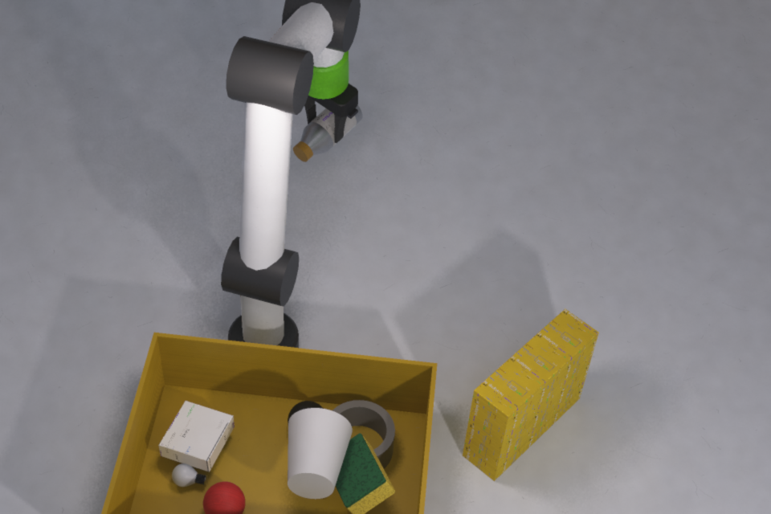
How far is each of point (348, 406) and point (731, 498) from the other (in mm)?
554

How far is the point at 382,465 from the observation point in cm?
169.0

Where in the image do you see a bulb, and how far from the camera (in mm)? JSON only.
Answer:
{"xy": [187, 475], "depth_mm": 1648}

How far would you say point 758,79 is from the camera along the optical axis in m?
2.321

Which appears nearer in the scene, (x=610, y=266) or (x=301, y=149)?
(x=301, y=149)

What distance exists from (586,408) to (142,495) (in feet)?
2.145

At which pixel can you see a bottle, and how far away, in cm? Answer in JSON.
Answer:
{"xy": [322, 134], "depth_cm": 184.5}

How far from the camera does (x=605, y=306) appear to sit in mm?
1924

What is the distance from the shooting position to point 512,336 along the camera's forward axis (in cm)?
187.4

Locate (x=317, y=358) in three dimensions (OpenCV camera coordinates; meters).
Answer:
(-0.095, 0.142, 1.693)

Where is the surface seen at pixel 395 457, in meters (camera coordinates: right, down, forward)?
(0.014, 0.285, 1.716)

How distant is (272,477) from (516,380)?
0.367 meters

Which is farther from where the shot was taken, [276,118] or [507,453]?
[507,453]

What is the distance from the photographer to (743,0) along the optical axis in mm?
2487

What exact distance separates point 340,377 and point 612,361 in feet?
1.418

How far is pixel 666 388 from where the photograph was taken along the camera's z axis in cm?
182.3

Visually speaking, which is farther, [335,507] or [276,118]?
[335,507]

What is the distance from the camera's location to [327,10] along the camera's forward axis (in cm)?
161.9

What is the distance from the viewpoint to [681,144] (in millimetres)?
2187
